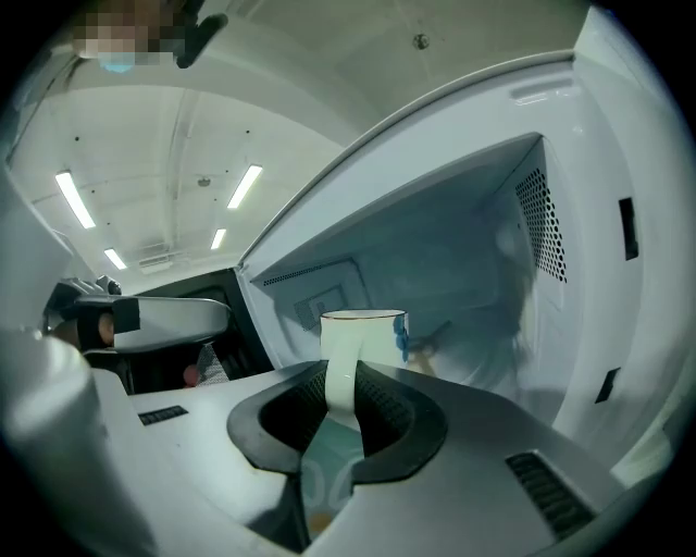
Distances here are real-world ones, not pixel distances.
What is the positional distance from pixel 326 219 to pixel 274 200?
5.143 m

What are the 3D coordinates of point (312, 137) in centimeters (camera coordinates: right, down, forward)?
(-64.5, -274.0, 254.5)

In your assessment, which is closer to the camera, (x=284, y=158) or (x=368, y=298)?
(x=368, y=298)

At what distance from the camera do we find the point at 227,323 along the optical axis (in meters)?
0.096

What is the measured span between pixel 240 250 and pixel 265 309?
19.397ft

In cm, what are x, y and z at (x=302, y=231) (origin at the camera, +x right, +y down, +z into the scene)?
(-3.0, -3.4, 11.1)

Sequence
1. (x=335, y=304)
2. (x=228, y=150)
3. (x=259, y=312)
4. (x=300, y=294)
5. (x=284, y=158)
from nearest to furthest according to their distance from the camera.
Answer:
(x=259, y=312) < (x=300, y=294) < (x=335, y=304) < (x=228, y=150) < (x=284, y=158)

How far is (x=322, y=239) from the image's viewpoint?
0.119m

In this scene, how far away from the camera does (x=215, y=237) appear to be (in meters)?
3.388

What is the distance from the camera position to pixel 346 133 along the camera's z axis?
1.205 metres

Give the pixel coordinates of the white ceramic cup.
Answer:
(364, 337)

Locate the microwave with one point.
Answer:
(479, 239)

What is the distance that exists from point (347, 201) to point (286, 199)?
17.262 feet

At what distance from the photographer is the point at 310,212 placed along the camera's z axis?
3.97 inches

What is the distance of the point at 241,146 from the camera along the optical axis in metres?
2.086

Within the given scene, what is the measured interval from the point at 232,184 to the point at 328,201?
14.013 feet

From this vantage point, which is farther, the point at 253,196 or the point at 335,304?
the point at 253,196

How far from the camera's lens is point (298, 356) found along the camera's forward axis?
0.796 ft

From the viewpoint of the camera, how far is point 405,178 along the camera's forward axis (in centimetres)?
6.3
